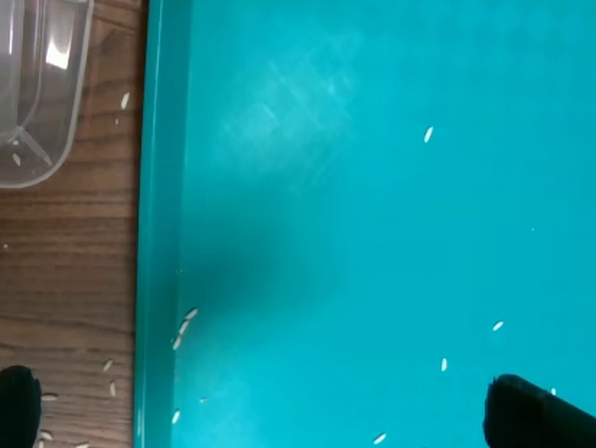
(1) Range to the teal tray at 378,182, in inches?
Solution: About 8.4 inches from the camera.
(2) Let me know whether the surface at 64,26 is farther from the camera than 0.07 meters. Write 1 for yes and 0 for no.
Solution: 1
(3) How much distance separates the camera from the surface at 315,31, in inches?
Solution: Roughly 7.6 inches.
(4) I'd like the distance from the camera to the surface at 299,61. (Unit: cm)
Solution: The depth is 19.4 centimeters.
